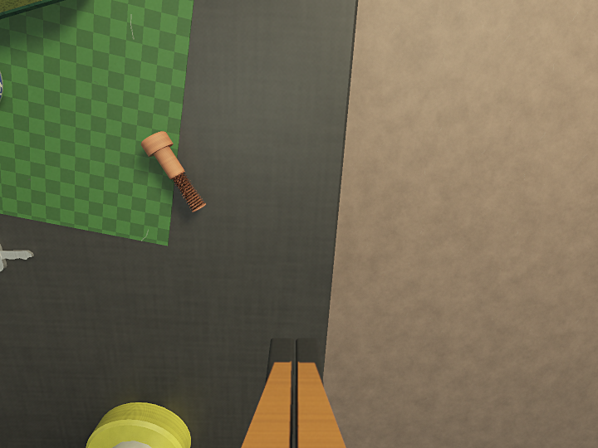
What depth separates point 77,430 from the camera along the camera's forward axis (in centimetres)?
30.3

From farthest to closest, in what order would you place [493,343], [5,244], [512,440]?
1. [512,440]
2. [493,343]
3. [5,244]

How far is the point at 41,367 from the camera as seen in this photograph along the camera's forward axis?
28.1cm

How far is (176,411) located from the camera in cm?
29.8

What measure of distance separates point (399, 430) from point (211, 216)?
142.6cm

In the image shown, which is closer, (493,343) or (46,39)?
(46,39)

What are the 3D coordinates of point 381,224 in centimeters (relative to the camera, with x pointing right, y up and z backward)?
(26.8, -0.1, -101.9)

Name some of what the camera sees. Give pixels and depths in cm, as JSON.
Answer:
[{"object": "bolt", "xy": [172, 167], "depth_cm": 21.5}]

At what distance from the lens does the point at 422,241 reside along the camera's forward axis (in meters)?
1.039

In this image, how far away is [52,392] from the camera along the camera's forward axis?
0.289 meters

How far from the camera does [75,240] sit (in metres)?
0.246

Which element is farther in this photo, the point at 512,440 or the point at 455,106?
the point at 512,440

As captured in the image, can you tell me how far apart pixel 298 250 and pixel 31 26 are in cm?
23.3

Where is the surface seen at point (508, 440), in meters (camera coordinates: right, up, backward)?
(0.872, -0.903, -1.309)

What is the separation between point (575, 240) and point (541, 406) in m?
0.707

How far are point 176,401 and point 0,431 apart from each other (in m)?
0.175

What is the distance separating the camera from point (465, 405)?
124.8cm

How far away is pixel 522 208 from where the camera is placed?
3.318 feet
